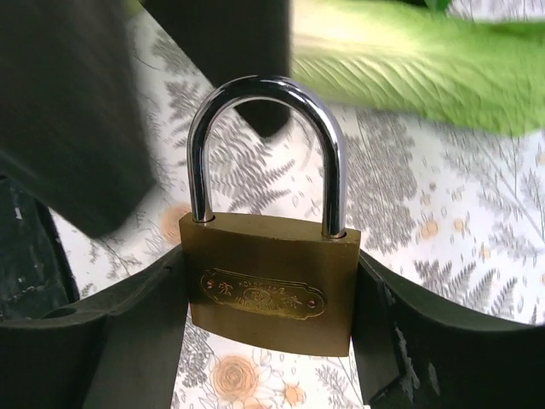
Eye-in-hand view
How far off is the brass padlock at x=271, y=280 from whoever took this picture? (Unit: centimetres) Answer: 12
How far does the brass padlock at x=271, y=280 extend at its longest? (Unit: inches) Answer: 4
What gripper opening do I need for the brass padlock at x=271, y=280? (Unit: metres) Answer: 0.06
